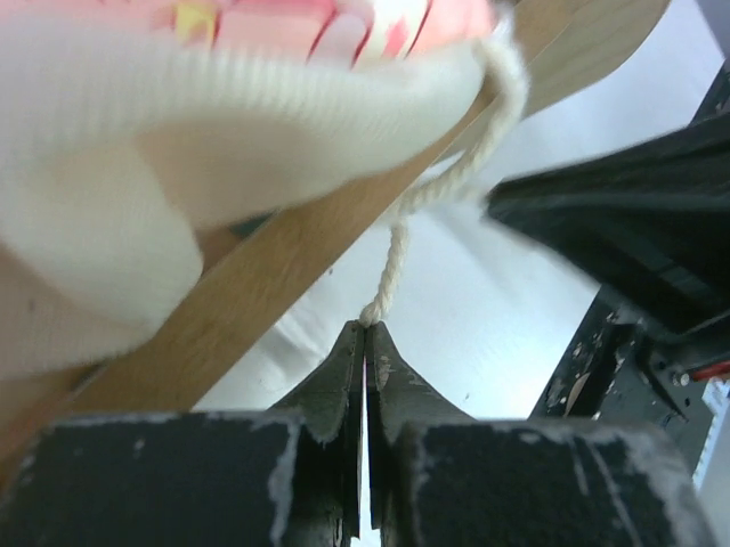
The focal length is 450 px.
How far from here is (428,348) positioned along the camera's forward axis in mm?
232

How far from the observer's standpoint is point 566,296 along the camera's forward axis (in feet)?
0.950

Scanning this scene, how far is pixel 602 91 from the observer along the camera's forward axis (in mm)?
334

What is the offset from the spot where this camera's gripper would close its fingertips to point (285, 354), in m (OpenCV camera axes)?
(-0.036, 0.017, 0.046)

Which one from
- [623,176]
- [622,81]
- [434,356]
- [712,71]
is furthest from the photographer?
[712,71]

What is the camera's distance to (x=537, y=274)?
0.278m

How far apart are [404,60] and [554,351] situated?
24.9cm

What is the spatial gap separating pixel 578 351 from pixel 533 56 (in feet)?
0.839

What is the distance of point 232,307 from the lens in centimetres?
7.1

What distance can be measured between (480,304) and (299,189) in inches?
7.77

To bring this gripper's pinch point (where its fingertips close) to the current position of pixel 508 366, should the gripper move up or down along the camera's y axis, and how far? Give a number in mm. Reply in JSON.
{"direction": "down", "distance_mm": 36}

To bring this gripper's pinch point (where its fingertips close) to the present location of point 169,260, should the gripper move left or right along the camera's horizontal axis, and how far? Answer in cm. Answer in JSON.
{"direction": "left", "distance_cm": 2.6}

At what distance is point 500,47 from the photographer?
0.087 metres

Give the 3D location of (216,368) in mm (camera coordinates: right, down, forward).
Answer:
(-25, 15, 70)

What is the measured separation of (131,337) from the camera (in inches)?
2.57

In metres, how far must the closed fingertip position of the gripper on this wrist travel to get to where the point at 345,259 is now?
0.069

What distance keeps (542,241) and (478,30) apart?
0.092m

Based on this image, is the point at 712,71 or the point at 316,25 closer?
the point at 316,25

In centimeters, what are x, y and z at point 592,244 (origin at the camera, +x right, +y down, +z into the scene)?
(7.5, -1.0, 15.0)

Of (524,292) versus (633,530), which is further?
(524,292)

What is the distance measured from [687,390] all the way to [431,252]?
24.6 centimetres

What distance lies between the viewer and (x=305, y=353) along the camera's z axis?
199mm

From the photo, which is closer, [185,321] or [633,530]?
[633,530]

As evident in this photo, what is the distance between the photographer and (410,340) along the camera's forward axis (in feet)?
0.744

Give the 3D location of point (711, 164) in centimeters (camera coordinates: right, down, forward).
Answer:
(9.6, -3.1, 12.4)

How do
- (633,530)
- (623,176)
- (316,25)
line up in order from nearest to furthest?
(633,530) < (316,25) < (623,176)

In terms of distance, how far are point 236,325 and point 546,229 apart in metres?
0.119
